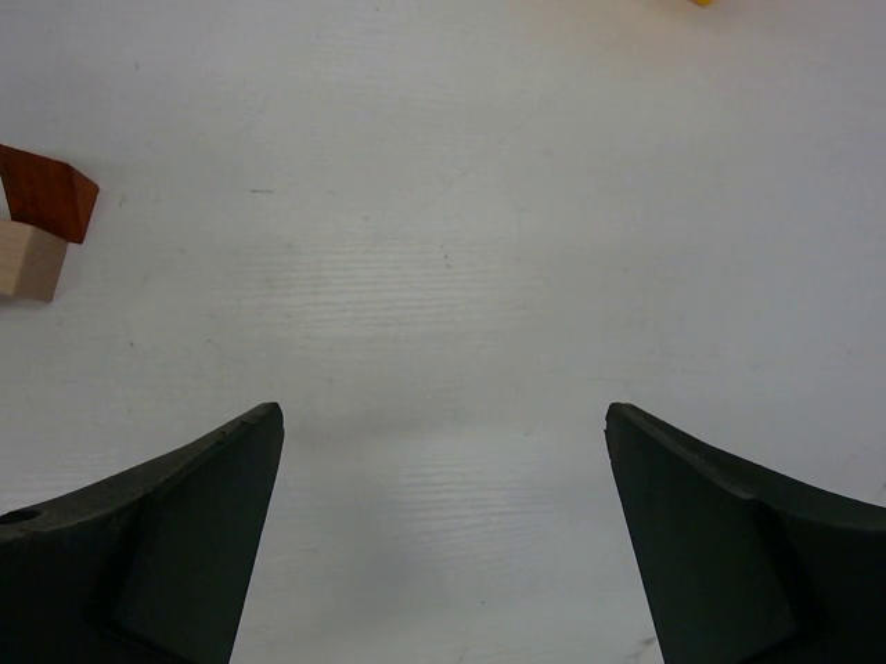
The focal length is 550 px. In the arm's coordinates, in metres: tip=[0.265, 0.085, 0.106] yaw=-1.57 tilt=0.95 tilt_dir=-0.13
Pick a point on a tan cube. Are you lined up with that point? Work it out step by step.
Tan cube: pixel (32, 252)
Where the gripper would land, going straight down: (408, 393)
Gap right in the picture ≈ -0.155 m
Gap up in the picture ≈ 0.058 m
Picture right, in the arm's axes = (cos(yaw), sin(yaw)) = (cos(-1.57), sin(-1.57)) = (0.001, -1.000)
Picture up, in the arm's axes = (-sin(yaw), cos(yaw)) = (1.000, 0.001)
Move = gap right × picture right + gap up × picture up = -0.155 × (0.001, -1.000) + 0.058 × (1.000, 0.001) = (0.058, 0.155) m
New position = tip + move = (0.265, 0.085) + (0.058, 0.155) = (0.323, 0.240) m
Length of the move = √(0.058² + 0.155²) = 0.165 m
Lined up (within 0.02 m)? 0.165 ≥ 0.02, so no
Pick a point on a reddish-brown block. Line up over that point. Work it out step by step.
Reddish-brown block: pixel (50, 197)
Where the gripper would land, going straight down: (408, 393)
Gap right in the picture ≈ -0.154 m
Gap up in the picture ≈ 0.083 m
Picture right, in the arm's axes = (cos(yaw), sin(yaw)) = (cos(-1.57), sin(-1.57)) = (0.001, -1.000)
Picture up, in the arm's axes = (-sin(yaw), cos(yaw)) = (1.000, 0.001)
Move = gap right × picture right + gap up × picture up = -0.154 × (0.001, -1.000) + 0.083 × (1.000, 0.001) = (0.083, 0.154) m
New position = tip + move = (0.265, 0.085) + (0.083, 0.154) = (0.348, 0.239) m
Length of the move = √(0.083² + 0.154²) = 0.175 m
Lined up to begin with (within 0.02 m)? 0.175 ≥ 0.02, so no
